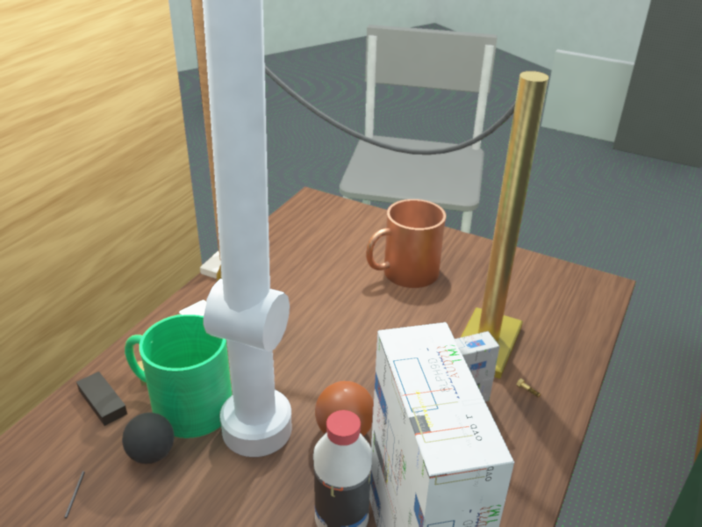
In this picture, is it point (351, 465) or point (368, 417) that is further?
point (368, 417)

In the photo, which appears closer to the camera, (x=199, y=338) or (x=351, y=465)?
(x=351, y=465)

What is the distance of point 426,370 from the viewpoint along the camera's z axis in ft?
1.82

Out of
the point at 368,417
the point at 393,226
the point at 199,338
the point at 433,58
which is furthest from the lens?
the point at 433,58

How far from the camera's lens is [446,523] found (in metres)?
0.51

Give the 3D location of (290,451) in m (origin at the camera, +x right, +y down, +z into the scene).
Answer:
(-0.067, 0.206, 0.766)

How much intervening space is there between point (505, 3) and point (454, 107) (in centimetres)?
115.8

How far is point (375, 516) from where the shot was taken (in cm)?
69.6

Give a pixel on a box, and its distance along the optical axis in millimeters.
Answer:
(433,436), 498 millimeters

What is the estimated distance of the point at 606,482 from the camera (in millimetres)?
1854

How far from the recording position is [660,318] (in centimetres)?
242.0

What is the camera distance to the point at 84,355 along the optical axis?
127.0 centimetres

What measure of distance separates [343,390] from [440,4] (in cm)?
483.9

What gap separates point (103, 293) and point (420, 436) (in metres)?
0.92

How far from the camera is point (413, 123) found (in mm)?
3717

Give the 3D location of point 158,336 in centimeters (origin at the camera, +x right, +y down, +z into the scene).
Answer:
(-21.7, 8.2, 78.6)

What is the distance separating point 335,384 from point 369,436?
7.6 cm

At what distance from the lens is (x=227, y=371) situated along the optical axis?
777 millimetres
